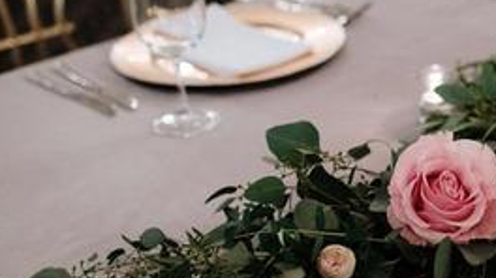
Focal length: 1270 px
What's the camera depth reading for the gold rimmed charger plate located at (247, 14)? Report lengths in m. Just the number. 1.82
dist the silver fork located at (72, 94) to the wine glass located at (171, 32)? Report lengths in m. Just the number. 0.19
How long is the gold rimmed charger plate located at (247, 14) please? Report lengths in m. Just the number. 0.31
